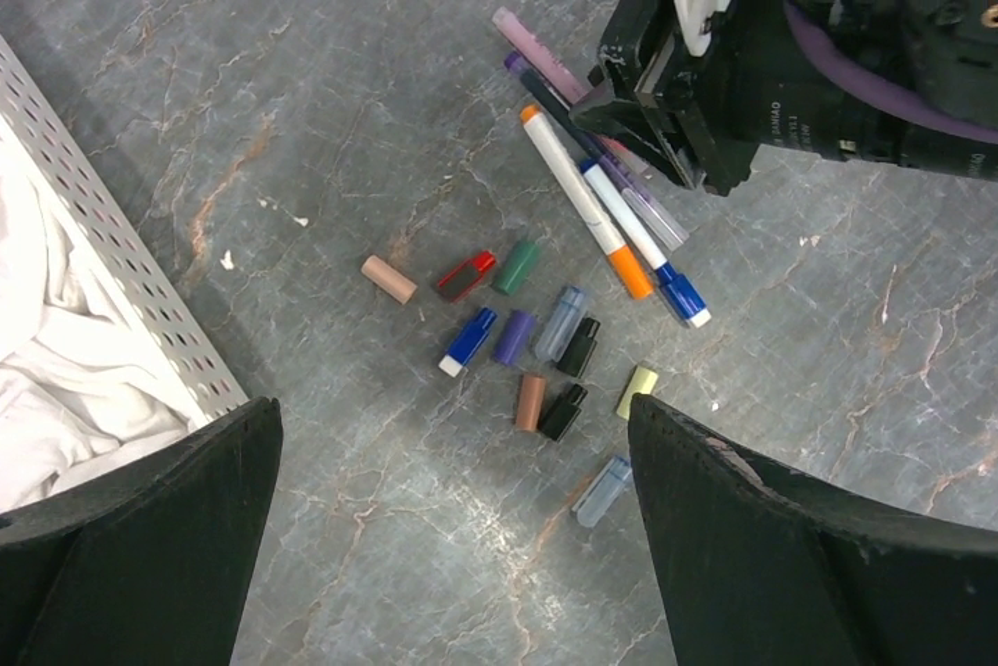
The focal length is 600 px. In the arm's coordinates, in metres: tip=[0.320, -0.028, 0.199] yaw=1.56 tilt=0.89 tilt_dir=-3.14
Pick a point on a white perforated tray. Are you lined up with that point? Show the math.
White perforated tray: at (20, 100)
Where the gripper would land if lowered vertically: (461, 370)
Error right in the picture ≈ -0.215 m
Error up in the picture ≈ 0.137 m
Picture right, in the arm's axes = (cos(yaw), sin(yaw)) = (cos(1.56), sin(1.56)) = (0.011, 1.000)
Picture up, in the arm's axes = (-sin(yaw), cos(yaw)) = (-1.000, 0.011)
Move = error right × picture right + error up × picture up = -0.215 × (0.011, 1.000) + 0.137 × (-1.000, 0.011) = (-0.139, -0.213) m
Goal = tip + move = (0.320, -0.028) + (-0.139, -0.213) = (0.181, -0.241) m
Distance to move = √((-0.139)² + (-0.213)²) = 0.254 m
Lined up (within 0.02 m)? 0.254 ≥ 0.02, so no
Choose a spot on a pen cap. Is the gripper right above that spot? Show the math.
Pen cap: at (526, 253)
Where the gripper would land if lowered vertically: (461, 370)
Error right in the picture ≈ 0.036 m
Error up in the picture ≈ 0.064 m
Picture right, in the arm's axes = (cos(yaw), sin(yaw)) = (cos(1.56), sin(1.56)) = (0.011, 1.000)
Picture up, in the arm's axes = (-sin(yaw), cos(yaw)) = (-1.000, 0.011)
Move = error right × picture right + error up × picture up = 0.036 × (0.011, 1.000) + 0.064 × (-1.000, 0.011) = (-0.064, 0.037) m
Goal = tip + move = (0.320, -0.028) + (-0.064, 0.037) = (0.256, 0.009) m
Distance to move = √((-0.064)² + 0.037²) = 0.074 m
Lined up (within 0.02 m)? 0.074 ≥ 0.02, so no
